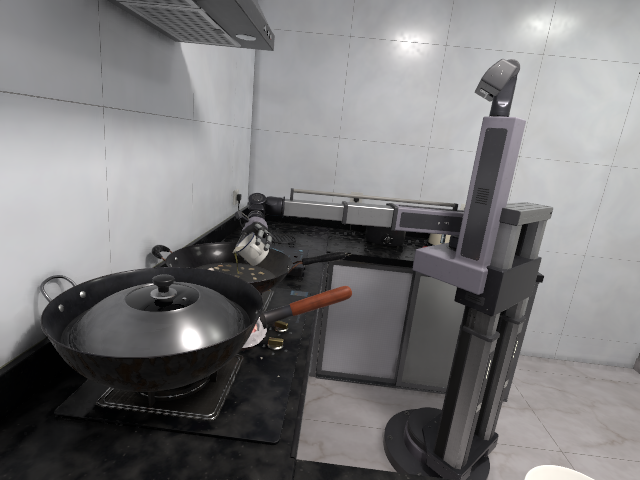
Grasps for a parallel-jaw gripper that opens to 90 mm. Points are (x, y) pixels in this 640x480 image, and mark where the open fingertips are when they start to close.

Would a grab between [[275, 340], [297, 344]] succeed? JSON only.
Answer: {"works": false, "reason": "misses"}

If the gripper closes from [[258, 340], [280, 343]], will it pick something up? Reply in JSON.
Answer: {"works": false, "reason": "slips"}

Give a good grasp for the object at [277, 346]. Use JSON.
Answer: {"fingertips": [[263, 344], [286, 348]]}

